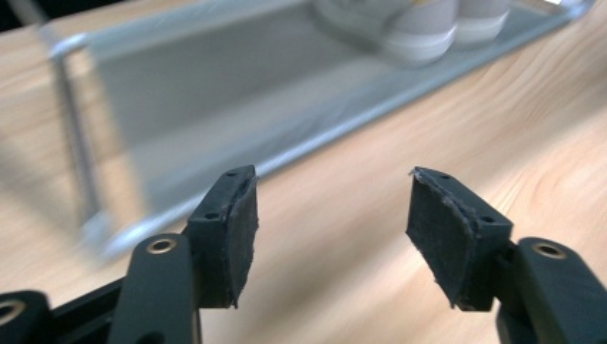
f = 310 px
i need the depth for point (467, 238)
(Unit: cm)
That's 6.4 centimeters.
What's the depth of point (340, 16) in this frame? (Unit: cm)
33.0 centimeters.
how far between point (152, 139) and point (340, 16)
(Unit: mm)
Straight line: 230 millimeters.
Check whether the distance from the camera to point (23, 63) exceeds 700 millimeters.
No.
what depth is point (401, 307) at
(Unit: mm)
It's 153 millimeters away.
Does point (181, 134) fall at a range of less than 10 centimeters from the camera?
No.
